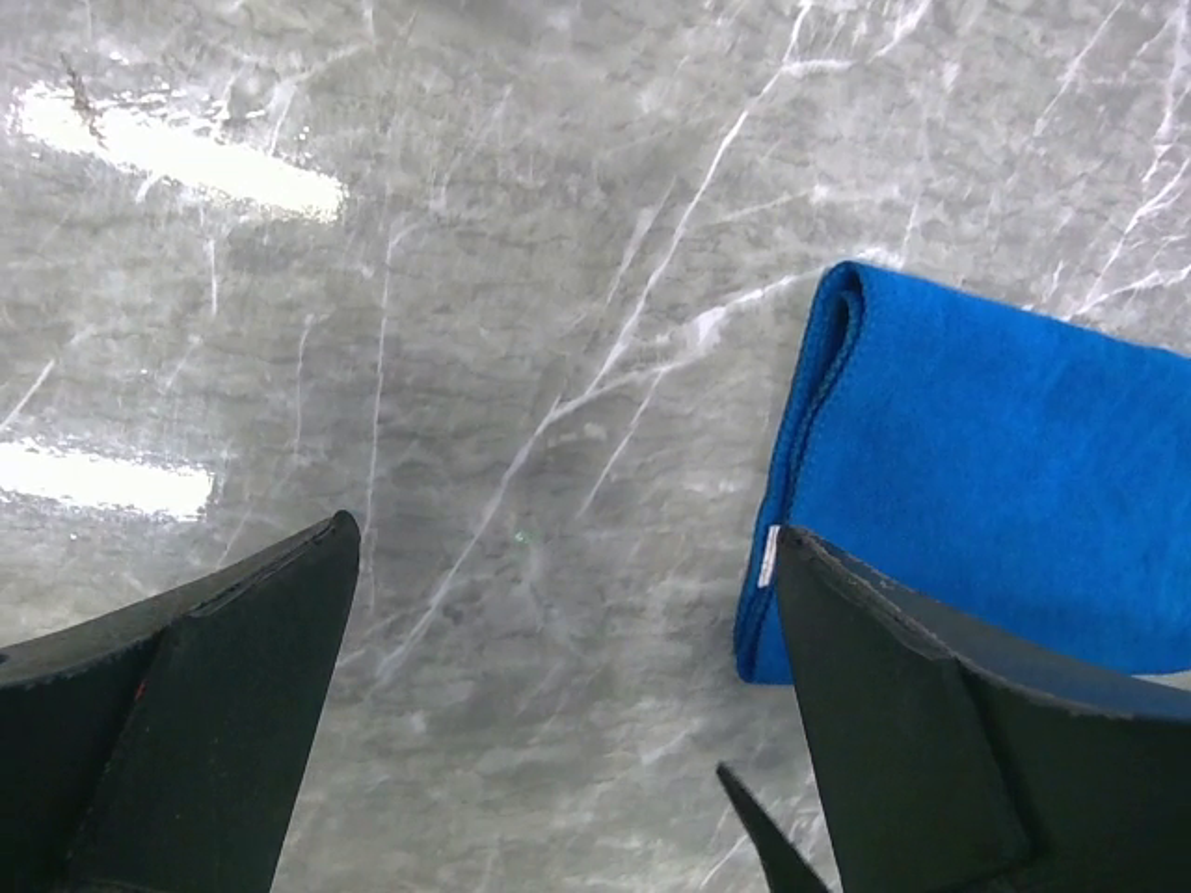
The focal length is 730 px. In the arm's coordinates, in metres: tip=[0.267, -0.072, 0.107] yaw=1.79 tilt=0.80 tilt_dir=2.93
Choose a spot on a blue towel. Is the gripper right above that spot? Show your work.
Blue towel: at (990, 451)
Going straight down, the gripper lands at: (459, 456)
Error right in the picture ~ 0.230 m
Error up in the picture ~ -0.009 m
Picture right, in the arm's axes = (cos(yaw), sin(yaw)) = (cos(1.79), sin(1.79)) = (-0.217, 0.976)
Picture up, in the arm's axes = (-sin(yaw), cos(yaw)) = (-0.976, -0.217)
Move = error right * picture right + error up * picture up = 0.230 * (-0.217, 0.976) + (-0.009) * (-0.976, -0.217) = (-0.041, 0.226) m
Goal = tip + move = (0.267, -0.072) + (-0.041, 0.226) = (0.226, 0.154) m
Length of the move = sqrt((-0.041)**2 + 0.226**2) = 0.230 m
Lined up (within 0.02 m)? 0.230 >= 0.02, so no
